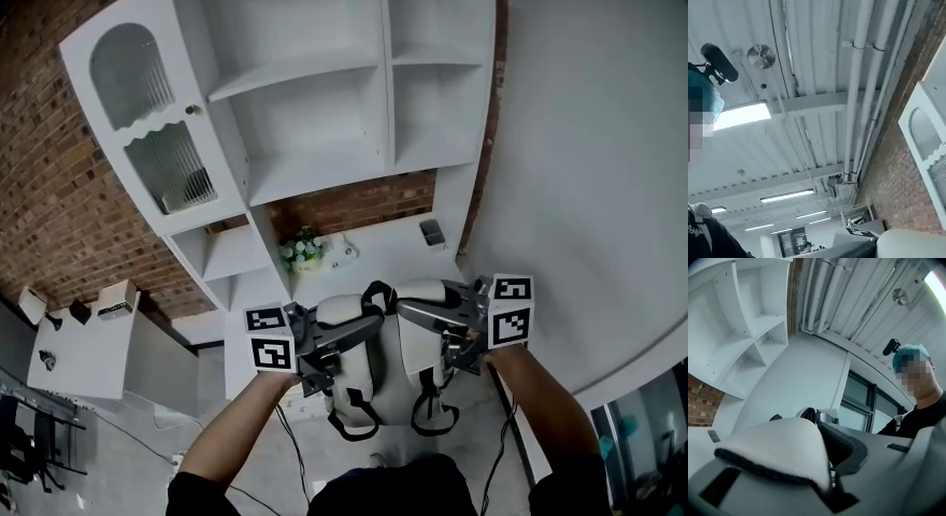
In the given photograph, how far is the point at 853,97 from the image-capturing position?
150.9cm

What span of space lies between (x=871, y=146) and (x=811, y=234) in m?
2.84

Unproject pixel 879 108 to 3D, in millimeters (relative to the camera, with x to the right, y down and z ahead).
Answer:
(648, -246, 1640)

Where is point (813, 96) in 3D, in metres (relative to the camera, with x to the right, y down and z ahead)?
(-0.042, -0.369, 1.935)

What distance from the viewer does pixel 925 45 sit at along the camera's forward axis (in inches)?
36.63

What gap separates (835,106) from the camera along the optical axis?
1860mm

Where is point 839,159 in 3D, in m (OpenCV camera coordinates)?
(0.439, 0.628, 3.336)

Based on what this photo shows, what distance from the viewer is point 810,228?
369.2 cm

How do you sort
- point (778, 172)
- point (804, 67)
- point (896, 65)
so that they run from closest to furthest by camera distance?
point (896, 65) → point (804, 67) → point (778, 172)

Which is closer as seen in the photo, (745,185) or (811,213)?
(745,185)

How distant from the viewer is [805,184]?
3629mm

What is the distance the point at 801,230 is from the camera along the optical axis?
3870 millimetres

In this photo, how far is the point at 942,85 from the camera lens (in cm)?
59.4

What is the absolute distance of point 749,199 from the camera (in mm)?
3763

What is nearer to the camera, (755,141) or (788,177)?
(755,141)

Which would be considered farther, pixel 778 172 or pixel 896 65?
pixel 778 172

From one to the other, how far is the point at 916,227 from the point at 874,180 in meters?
1.34

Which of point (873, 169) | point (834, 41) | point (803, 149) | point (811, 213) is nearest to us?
point (834, 41)

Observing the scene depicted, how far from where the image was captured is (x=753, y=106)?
59.21 inches

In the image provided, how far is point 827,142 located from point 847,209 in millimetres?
1613

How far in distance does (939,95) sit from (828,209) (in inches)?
157.03

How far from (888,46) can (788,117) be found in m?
1.25

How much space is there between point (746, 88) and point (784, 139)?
1035 millimetres
